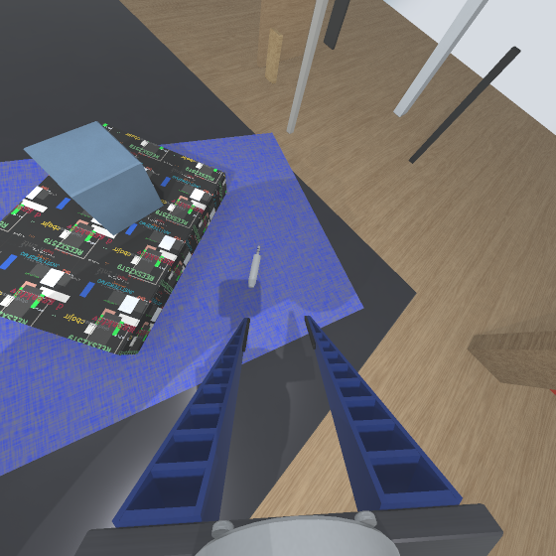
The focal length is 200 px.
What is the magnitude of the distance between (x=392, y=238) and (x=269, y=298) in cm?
149.6

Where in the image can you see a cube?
(98, 175)

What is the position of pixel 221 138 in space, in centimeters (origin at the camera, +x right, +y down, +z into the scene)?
(-8.7, -21.6, 31.0)

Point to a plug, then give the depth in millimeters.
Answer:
(254, 269), 241 millimeters

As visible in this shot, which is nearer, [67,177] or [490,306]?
[67,177]

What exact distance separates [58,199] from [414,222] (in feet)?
6.15

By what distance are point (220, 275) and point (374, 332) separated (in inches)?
8.15

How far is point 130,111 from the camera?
296 millimetres

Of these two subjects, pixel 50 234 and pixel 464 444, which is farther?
pixel 464 444

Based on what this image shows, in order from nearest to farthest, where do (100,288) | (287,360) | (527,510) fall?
(100,288), (287,360), (527,510)

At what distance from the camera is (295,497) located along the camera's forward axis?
0.86m

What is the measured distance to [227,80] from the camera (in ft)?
5.42

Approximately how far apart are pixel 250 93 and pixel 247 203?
6.502 ft

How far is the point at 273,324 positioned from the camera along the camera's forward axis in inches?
9.18

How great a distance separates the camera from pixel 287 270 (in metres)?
0.26

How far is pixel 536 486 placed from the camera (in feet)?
3.53

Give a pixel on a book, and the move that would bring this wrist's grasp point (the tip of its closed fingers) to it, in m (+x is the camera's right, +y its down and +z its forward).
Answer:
[99,266], offset (-0.164, -0.045, 0.014)

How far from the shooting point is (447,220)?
5.307 feet

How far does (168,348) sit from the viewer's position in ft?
0.67

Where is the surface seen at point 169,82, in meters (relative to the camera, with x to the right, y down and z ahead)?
(-0.179, -0.322, 0.331)
